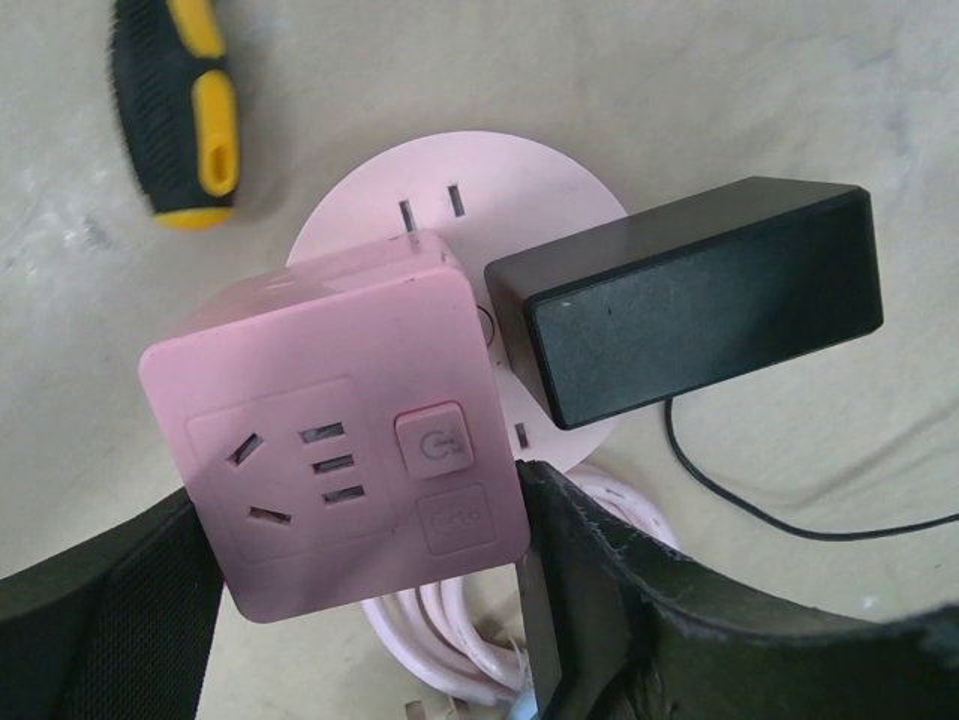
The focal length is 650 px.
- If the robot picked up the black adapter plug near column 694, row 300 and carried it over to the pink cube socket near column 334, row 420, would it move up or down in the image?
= down
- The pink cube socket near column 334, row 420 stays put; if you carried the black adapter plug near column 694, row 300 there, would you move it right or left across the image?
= left
